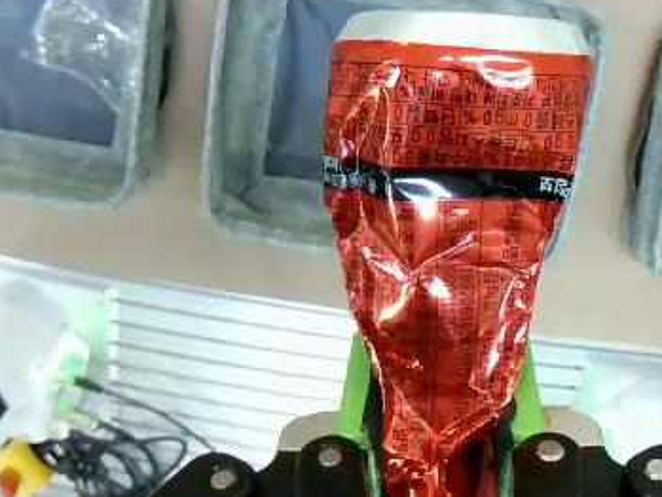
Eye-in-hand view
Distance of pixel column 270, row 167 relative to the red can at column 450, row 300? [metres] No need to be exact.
About 0.48 metres
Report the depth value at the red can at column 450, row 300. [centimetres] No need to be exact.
About 12 centimetres
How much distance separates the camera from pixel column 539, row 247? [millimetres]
About 114 millimetres
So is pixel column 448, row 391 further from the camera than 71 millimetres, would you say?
Yes
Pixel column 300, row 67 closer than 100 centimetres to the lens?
Yes
